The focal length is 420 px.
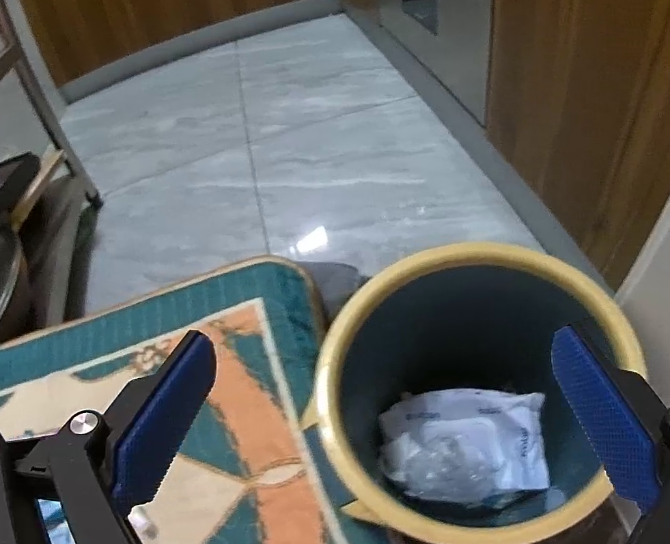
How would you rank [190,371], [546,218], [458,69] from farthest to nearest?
[458,69], [546,218], [190,371]

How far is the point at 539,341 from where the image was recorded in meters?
0.391

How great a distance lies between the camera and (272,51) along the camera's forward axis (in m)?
1.290

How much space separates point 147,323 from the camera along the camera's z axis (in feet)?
1.341

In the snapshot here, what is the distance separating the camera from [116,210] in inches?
35.86

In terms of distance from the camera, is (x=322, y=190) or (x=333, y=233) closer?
(x=333, y=233)

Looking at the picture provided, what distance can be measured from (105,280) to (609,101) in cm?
90.8

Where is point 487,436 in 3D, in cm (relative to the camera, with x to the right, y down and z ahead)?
(14.8, 17.2, 38.5)

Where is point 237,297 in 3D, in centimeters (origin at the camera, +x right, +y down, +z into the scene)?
(-9.6, 2.6, 40.5)

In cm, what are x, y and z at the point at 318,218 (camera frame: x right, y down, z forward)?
(-3.1, -9.9, 78.5)

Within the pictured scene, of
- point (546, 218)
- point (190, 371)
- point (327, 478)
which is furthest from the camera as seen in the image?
point (546, 218)

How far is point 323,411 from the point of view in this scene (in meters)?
0.298

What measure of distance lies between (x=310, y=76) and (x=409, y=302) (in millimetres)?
965

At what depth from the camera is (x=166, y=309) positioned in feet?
1.361

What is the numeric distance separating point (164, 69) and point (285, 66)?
54.3 cm

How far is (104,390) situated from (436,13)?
0.817m

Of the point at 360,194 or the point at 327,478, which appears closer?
the point at 327,478

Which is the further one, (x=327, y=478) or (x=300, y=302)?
(x=300, y=302)

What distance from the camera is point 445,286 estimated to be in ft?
1.252

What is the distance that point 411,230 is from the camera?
0.729m

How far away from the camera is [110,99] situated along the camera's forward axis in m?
1.311

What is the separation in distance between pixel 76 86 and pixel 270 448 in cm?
167.2

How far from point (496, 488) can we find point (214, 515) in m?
0.267
